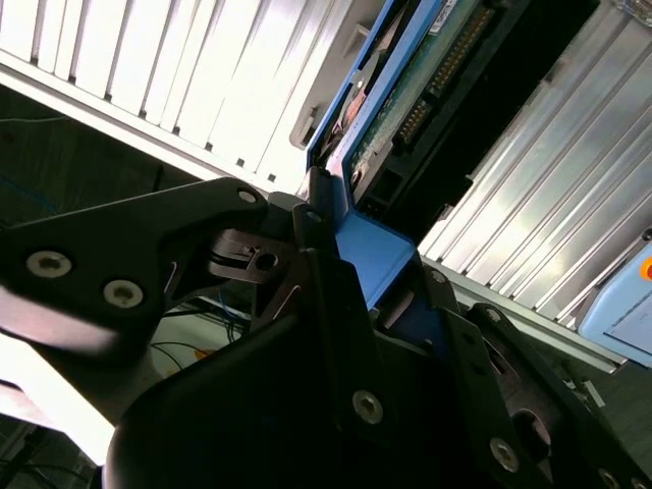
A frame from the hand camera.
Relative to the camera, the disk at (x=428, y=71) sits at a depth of 0.118 m.
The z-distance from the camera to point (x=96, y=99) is 0.442 m.
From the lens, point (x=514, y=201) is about 0.479 m away.
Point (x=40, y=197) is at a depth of 1.444 m.
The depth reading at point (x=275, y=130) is 0.453 m.
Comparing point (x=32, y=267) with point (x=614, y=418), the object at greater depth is point (x=614, y=418).
